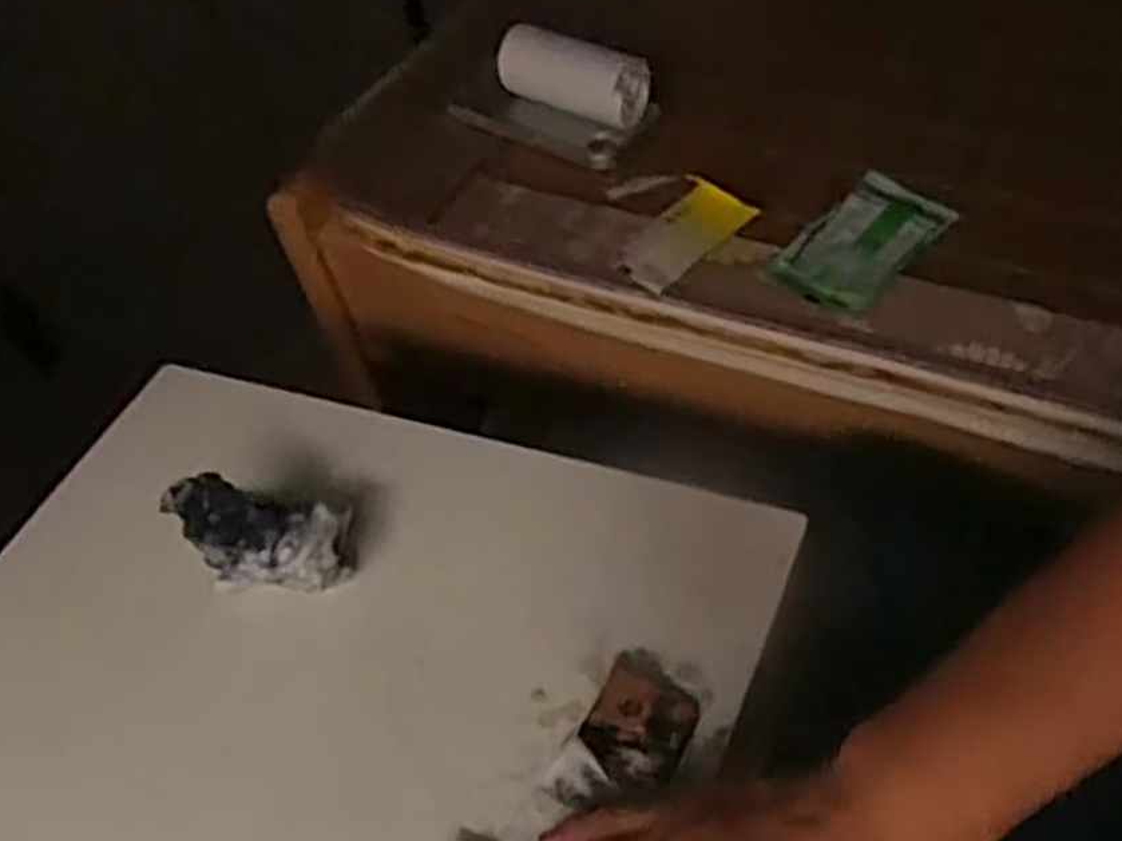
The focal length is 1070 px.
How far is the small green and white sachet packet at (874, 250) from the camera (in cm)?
64.1
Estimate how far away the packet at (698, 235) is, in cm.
64.1
